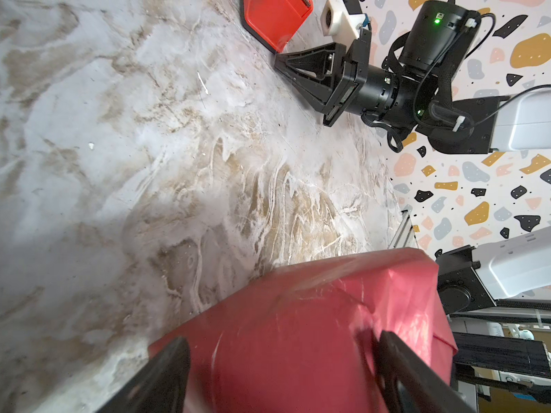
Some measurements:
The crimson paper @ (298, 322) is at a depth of 90 millimeters.
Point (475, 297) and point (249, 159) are 354 millimeters apart.
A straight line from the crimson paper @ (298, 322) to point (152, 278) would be 109 millimeters long.
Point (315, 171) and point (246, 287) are 192 millimeters apart.
